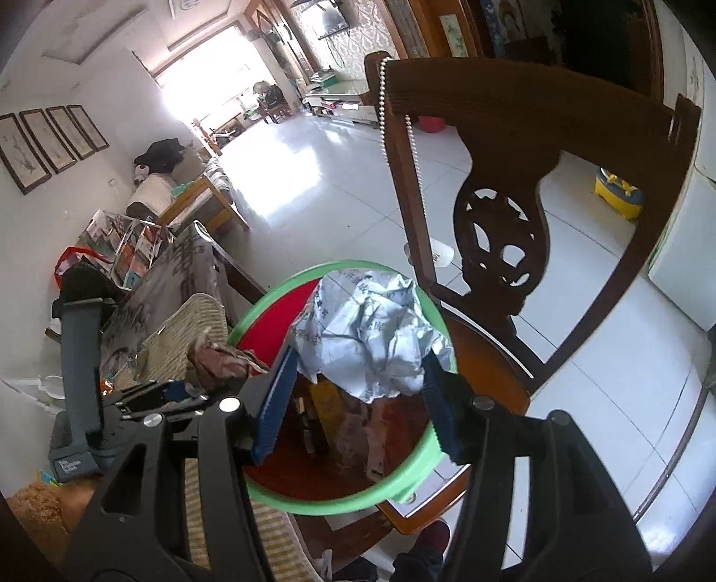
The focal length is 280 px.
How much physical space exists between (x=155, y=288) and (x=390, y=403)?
0.664m

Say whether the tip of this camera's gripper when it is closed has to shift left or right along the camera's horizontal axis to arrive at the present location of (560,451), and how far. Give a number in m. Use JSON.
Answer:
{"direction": "right", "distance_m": 0.054}

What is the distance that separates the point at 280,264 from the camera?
5.508 feet

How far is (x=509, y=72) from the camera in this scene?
180 millimetres

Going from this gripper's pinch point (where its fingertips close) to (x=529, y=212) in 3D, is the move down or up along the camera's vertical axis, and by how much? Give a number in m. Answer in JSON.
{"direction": "up", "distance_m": 0.117}

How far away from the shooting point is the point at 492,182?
0.970 ft

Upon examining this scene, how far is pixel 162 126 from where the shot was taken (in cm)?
252.0

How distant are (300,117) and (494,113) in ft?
14.390

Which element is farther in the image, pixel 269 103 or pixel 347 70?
pixel 269 103

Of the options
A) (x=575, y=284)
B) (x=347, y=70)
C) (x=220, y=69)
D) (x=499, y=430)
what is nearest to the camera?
(x=499, y=430)

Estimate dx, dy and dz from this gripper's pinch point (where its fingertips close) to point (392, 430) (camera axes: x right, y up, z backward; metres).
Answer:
(0.036, -0.110, -0.112)

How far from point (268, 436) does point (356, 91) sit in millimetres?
2895

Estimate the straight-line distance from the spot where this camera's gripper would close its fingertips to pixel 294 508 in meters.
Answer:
0.142

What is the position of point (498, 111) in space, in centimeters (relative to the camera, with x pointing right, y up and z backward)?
(15.2, 18.0, -22.3)

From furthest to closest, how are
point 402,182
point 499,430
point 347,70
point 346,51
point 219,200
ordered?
point 347,70 → point 346,51 → point 219,200 → point 402,182 → point 499,430

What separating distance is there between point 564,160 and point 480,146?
5.509 feet

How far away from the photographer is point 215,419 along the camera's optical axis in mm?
66

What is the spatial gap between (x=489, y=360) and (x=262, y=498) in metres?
0.513

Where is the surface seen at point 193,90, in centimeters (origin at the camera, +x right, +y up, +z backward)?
(-280.5, 332.1, -330.3)

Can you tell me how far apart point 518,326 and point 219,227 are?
2.281 m

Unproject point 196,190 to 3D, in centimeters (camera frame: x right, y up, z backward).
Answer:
(-123.1, 70.6, -179.5)

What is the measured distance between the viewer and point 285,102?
3.990m

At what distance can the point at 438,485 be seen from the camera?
0.310 metres

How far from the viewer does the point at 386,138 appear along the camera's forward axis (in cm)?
37.5

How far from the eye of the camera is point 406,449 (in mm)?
221

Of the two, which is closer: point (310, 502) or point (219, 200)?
point (310, 502)

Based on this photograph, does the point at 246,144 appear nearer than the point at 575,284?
No
